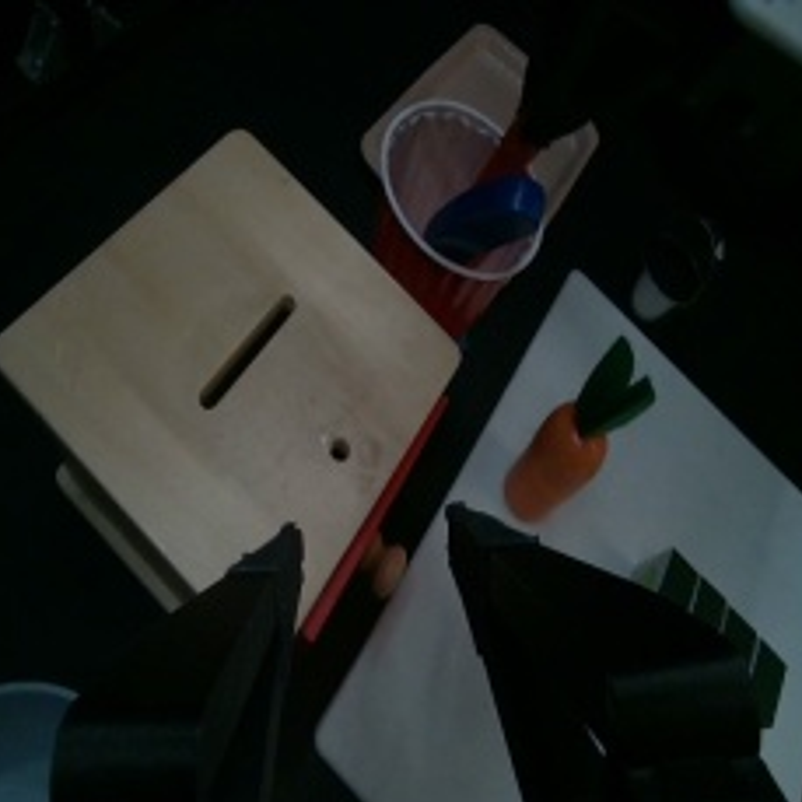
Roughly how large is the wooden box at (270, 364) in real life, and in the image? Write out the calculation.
Physical span ≈ 14.7 cm
Endpoints: (120, 508), (375, 264)
Apparent span = √((375 − 120)² + (508 − 264)²) = 353 px
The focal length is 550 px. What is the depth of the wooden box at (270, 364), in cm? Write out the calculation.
Depth = focal length × physical span ÷ apparent span = 550 × 14.7 ÷ 353 = 22.9 cm
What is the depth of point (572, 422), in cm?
30.8
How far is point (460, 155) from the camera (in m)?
0.349
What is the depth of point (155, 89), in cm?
42.4
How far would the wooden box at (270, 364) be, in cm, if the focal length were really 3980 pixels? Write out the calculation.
Depth = focal length × physical span ÷ apparent span = 3980 × 14.7 ÷ 353 = 165.7 cm
